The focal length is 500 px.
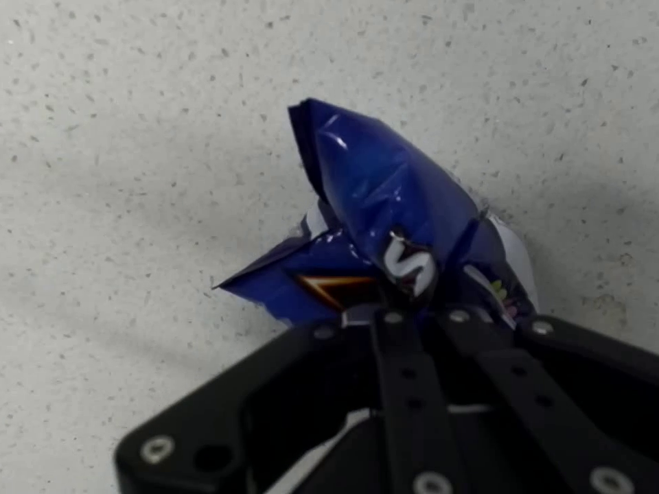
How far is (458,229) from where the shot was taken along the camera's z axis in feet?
0.501

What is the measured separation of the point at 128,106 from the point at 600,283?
21.7cm

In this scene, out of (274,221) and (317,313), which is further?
(274,221)

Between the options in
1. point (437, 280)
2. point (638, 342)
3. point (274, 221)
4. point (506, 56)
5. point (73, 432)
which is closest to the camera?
point (437, 280)

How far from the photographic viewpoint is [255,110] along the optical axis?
0.198 metres

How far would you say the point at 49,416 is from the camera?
27.0cm

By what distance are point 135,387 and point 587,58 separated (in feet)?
0.835

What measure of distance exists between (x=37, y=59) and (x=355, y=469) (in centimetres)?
19.5

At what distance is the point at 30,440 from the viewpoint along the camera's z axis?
27.9 cm

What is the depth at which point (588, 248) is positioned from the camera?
0.730 ft

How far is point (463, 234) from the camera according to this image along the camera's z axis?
15.4 centimetres

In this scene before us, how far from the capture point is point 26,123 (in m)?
0.201

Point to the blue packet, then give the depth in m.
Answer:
(386, 219), 0.145 m

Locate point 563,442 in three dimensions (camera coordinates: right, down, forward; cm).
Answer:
(3.5, 3.0, 7.8)

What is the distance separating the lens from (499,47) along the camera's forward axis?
188 mm

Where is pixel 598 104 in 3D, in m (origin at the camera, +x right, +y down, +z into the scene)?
(0.103, -0.055, 0.196)

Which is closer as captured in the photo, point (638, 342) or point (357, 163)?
point (357, 163)

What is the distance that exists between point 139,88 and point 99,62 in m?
0.017
